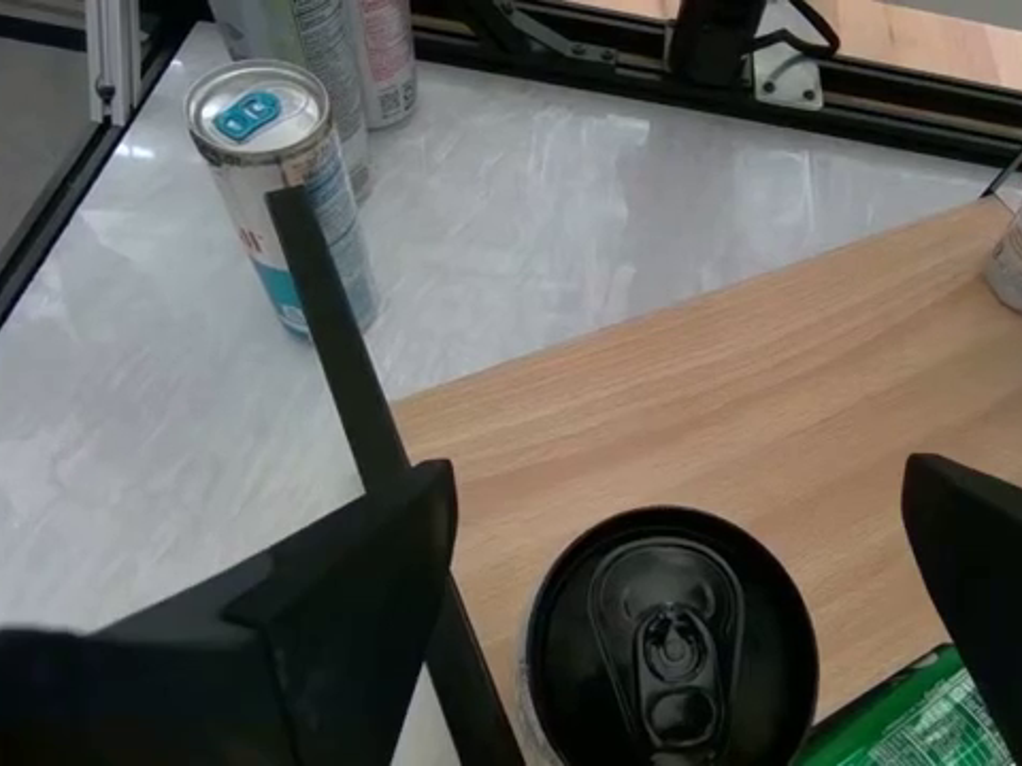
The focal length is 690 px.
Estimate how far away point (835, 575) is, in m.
0.30
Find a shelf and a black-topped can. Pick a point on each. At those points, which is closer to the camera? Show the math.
Shelf: at (788, 445), depth ~ 33.2 cm
Black-topped can: at (667, 626), depth ~ 13.0 cm
Depths: 13.0 < 33.2
Closer to the camera: black-topped can
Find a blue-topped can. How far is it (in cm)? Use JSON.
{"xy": [258, 154], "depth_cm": 25.2}
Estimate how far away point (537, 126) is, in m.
0.47
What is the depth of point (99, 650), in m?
0.04
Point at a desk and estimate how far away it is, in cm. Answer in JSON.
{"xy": [126, 445], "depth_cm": 32.8}
